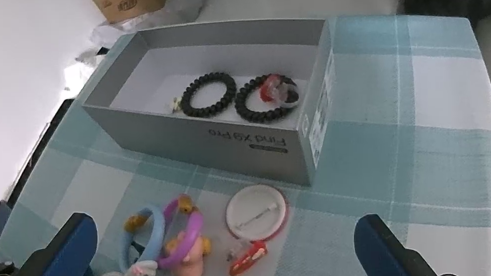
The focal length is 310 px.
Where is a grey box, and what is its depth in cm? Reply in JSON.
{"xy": [131, 101], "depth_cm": 28.6}
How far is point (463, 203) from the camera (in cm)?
14.5
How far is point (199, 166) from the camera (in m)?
0.239
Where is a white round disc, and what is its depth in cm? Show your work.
Pixel: (256, 209)
Opposite edges: (225, 213), (287, 211)
Size in the image = √((287 − 225)² + (213 − 211)²) = 62 px
Real size ≈ 4.1 cm
Distance from the camera = focal length × real size ÷ size in the image = 310 × 4.1 ÷ 62 = 20.5 cm
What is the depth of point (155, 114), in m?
0.195
